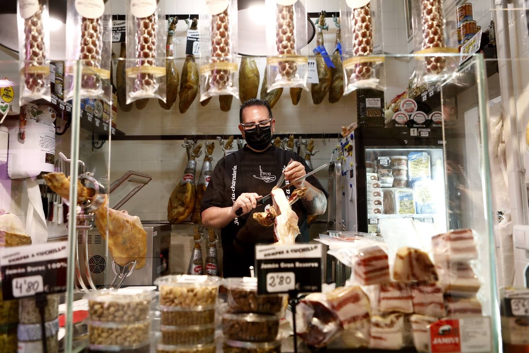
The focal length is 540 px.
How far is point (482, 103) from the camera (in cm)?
113.2
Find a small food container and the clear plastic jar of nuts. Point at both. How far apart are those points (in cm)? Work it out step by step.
Small food container: at (187, 290), depth: about 109.4 cm
Clear plastic jar of nuts: at (118, 306), depth: about 107.3 cm
Offset across the image: about 13.8 cm
Depth offset = 109.4 - 107.3 = 2.1 cm
Total distance = sqrt(offset across the image^2 + depth offset^2) = sqrt(13.8^2 + 2.1^2) = 14.0 cm
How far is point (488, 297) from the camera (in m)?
1.09
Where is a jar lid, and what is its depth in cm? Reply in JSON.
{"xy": [118, 295], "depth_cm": 109.6}
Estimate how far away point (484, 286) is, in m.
1.10
